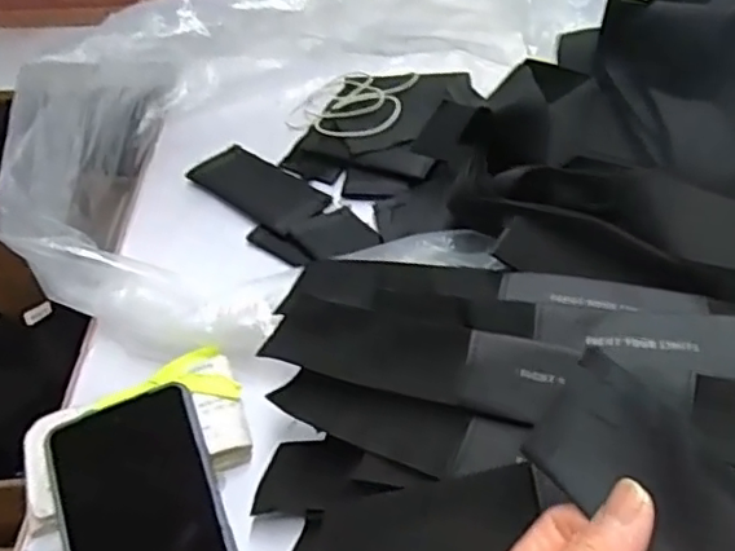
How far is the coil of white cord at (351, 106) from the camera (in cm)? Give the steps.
Opposite edges: (286, 123), (420, 75)
True size ≈ 11.4 cm
Size in the image = √((420 - 286)² + (123 - 75)²) = 142 px
Focal length ≈ 750 px
Distance from the camera = focal length × true size / size in the image = 750 × 11.4 / 142 = 60.2 cm
